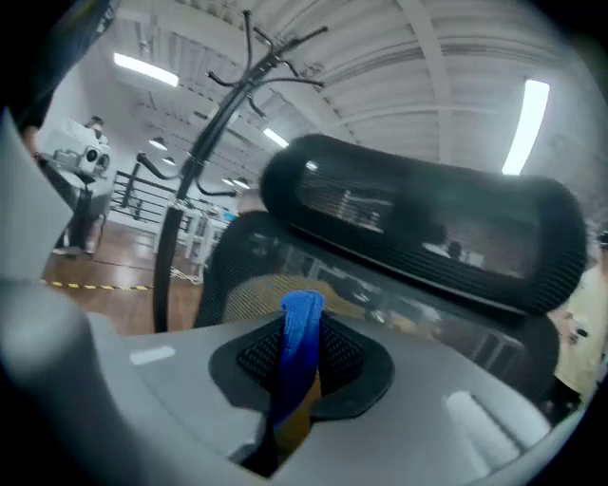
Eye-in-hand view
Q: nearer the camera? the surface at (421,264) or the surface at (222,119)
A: That would be the surface at (421,264).
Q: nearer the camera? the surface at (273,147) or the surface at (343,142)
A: That would be the surface at (343,142).
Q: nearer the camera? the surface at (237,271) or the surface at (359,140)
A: That would be the surface at (237,271).
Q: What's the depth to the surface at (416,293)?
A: It's 11.1 centimetres away.
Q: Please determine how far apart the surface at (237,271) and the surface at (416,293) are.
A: Looks like 23.4 centimetres.
